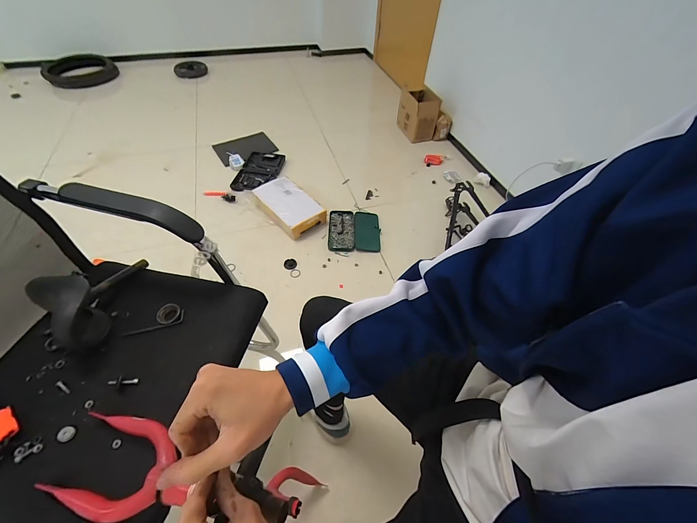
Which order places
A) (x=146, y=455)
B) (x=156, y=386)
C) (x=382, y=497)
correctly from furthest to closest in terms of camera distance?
(x=382, y=497) → (x=156, y=386) → (x=146, y=455)

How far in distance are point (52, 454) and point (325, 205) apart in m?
1.242

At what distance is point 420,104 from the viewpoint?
1726mm

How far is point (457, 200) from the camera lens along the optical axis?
140.9 centimetres

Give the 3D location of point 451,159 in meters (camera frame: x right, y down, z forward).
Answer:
(0.616, -0.611, 1.784)

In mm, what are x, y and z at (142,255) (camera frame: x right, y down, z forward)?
(-914, -28, 1328)

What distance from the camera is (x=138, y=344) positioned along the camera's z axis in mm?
589

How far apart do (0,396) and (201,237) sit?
43.6cm

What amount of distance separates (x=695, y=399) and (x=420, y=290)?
23.1 centimetres

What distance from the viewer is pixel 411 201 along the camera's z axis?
1592mm

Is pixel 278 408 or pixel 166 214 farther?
pixel 166 214

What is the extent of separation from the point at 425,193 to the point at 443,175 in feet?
0.645

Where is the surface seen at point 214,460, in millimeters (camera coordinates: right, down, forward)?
(-113, 167, 252)

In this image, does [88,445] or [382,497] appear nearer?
[88,445]

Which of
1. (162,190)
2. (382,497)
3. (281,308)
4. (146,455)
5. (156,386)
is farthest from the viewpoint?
(162,190)

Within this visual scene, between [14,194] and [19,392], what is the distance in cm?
36.8

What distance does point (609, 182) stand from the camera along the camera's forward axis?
22.0cm

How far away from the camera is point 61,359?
57.1cm

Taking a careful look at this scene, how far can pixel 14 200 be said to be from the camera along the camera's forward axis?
1.885ft

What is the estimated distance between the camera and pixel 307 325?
627mm

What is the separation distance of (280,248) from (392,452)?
89.2cm

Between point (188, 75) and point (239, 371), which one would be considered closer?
point (239, 371)

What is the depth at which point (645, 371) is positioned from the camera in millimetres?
185
